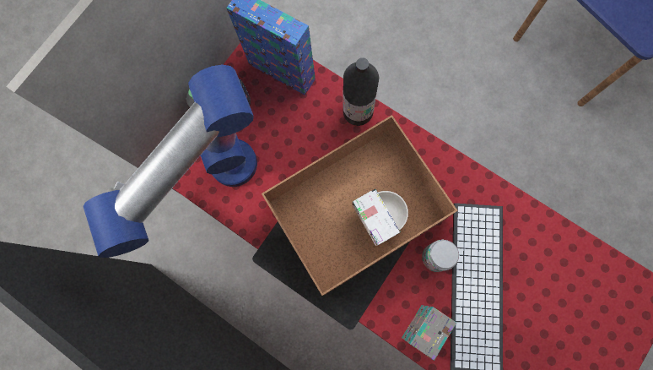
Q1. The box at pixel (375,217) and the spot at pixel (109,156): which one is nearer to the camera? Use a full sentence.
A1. Between the box at pixel (375,217) and the spot at pixel (109,156), the one that comes first in depth is the box at pixel (375,217).

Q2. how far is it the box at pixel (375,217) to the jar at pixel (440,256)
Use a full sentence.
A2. A string stretched from the box at pixel (375,217) to the jar at pixel (440,256) would measure 0.18 metres.

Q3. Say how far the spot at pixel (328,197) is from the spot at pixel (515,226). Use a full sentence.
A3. Measured point to point, the spot at pixel (328,197) and the spot at pixel (515,226) are 0.51 metres apart.

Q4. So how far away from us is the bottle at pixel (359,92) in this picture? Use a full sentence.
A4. From the lens, the bottle at pixel (359,92) is about 1.22 metres away.

